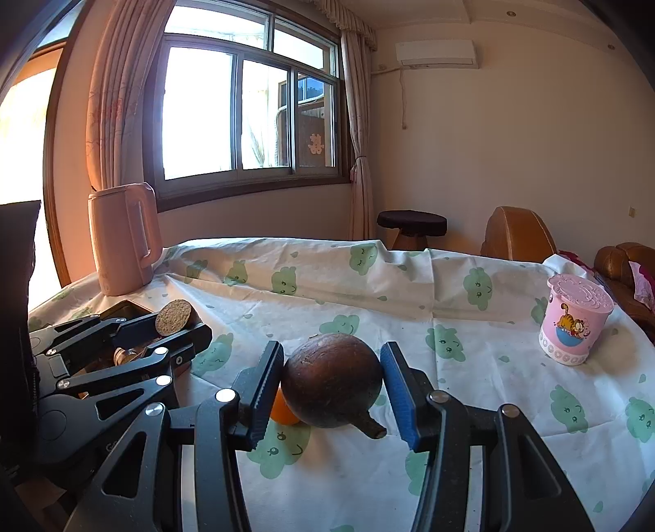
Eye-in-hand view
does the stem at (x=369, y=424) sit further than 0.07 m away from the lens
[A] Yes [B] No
[A]

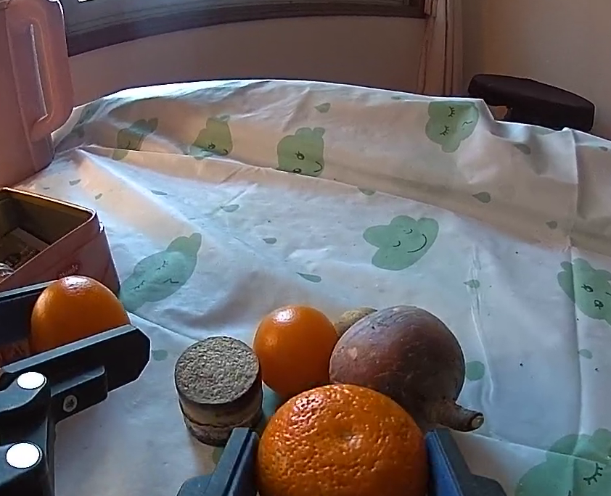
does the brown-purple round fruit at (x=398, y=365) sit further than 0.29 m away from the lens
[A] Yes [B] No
[B]

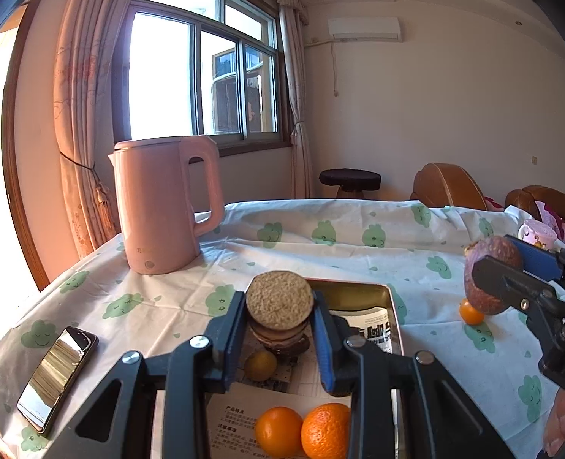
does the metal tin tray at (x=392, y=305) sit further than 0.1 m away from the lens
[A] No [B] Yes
[B]

